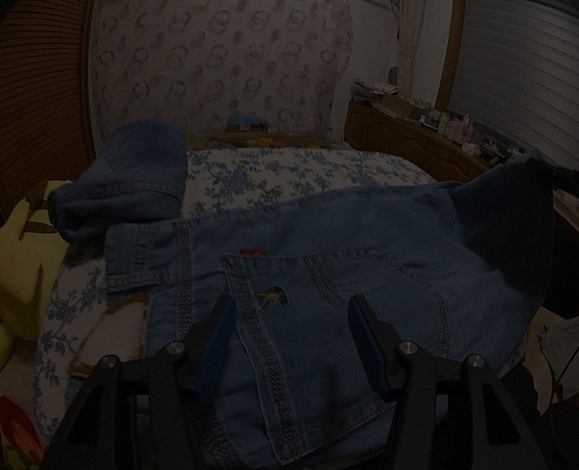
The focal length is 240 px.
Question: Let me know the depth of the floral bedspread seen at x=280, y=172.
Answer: 38.7 centimeters

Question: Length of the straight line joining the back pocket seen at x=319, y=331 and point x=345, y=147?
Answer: 153.9 centimeters

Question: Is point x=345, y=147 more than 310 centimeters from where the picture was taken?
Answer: no

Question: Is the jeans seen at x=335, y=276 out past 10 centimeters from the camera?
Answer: yes

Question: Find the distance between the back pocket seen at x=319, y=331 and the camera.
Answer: 15.1 centimeters

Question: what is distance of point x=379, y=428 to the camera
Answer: 10.6 centimeters

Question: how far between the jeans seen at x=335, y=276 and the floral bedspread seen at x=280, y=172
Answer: 24.2 centimeters

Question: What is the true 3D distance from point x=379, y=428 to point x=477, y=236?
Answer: 26.4 centimeters

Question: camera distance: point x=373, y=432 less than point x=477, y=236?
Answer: yes

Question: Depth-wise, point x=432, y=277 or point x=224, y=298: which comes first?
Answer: point x=224, y=298

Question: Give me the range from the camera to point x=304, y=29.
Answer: 153.1 centimeters

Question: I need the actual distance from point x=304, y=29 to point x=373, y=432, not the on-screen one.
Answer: 236.8 centimeters

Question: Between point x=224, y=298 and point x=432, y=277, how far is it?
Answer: 19.0 centimeters

